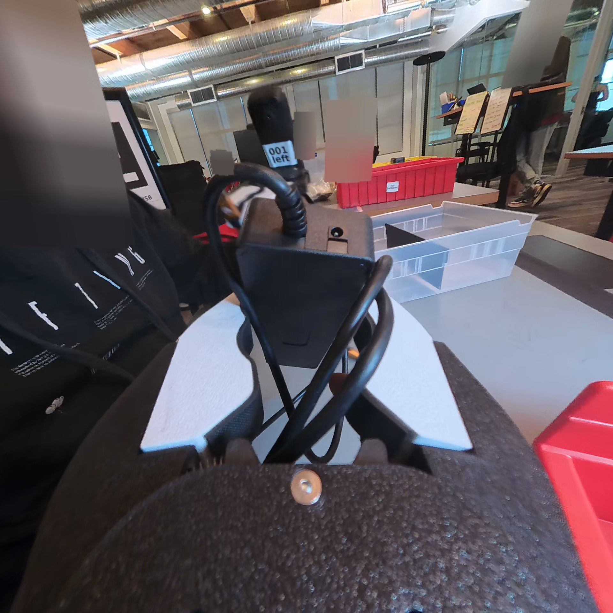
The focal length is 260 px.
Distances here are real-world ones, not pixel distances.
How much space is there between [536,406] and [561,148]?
6.65 m

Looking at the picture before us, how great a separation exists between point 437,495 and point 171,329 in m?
0.41

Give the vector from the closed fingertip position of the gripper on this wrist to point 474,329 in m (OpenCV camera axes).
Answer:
(0.222, 0.039, 0.195)

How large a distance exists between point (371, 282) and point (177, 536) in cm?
7.4

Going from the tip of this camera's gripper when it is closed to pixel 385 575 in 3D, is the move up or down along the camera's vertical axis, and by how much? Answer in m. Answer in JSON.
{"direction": "down", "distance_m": 0.050}

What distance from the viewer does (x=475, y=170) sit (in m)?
3.17

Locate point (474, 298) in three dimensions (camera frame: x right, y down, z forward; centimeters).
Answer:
(26.3, -1.2, 40.3)

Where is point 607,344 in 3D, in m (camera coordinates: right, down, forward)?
(0.332, 0.042, 0.284)

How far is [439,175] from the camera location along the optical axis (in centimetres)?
86.1

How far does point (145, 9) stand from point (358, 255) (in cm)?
449.0

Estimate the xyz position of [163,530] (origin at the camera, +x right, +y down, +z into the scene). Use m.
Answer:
(-0.024, 0.038, 0.044)

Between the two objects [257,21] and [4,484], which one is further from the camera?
[257,21]

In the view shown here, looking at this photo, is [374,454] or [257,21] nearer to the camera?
[374,454]

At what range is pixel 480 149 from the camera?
3356 millimetres

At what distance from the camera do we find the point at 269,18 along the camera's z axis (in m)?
4.26

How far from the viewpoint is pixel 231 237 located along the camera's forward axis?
1.563 feet

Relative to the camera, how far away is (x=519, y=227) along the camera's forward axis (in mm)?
389

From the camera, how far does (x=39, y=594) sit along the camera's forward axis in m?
0.04

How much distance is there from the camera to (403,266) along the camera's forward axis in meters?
0.38

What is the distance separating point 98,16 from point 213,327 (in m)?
4.67

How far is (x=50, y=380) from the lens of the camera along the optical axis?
0.24 m

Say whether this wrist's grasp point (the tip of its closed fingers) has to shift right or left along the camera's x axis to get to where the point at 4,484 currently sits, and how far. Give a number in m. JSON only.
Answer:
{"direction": "left", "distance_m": 0.251}

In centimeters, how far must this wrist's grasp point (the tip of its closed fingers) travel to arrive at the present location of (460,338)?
27.4

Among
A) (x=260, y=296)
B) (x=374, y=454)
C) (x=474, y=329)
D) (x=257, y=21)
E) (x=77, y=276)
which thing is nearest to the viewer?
(x=374, y=454)

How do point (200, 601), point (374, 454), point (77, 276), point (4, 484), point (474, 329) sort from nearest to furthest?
point (200, 601) < point (374, 454) < point (4, 484) < point (77, 276) < point (474, 329)

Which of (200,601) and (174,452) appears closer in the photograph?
(200,601)

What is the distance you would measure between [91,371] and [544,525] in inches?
13.76
